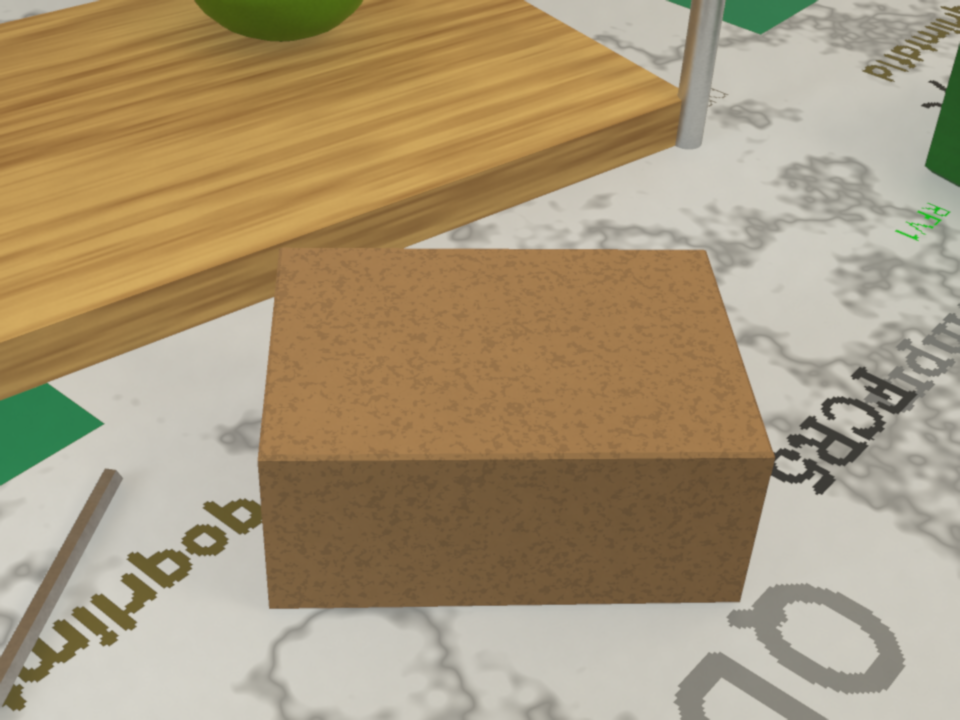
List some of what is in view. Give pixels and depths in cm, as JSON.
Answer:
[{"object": "box", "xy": [506, 430], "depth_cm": 25.4}]

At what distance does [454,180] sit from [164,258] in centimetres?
8.3

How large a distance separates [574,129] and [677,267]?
0.11 m

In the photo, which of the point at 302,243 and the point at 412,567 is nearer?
the point at 412,567

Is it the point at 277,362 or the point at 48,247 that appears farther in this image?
the point at 48,247

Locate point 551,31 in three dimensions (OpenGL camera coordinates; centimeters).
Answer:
(2.4, 10.9, -45.0)

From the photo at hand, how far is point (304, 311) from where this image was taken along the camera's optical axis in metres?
0.28

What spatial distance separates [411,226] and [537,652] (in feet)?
0.47

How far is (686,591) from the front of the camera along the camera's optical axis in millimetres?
275

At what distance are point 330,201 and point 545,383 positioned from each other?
0.12 m

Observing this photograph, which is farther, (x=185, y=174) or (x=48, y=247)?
(x=185, y=174)

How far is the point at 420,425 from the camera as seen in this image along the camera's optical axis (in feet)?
0.83

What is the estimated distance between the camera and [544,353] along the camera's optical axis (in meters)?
0.27

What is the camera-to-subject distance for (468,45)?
439mm

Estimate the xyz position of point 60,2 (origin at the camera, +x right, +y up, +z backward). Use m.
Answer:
(-0.151, 0.128, -0.488)

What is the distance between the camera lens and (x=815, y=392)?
333 mm

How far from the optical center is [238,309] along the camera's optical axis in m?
0.35

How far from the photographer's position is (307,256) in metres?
0.30
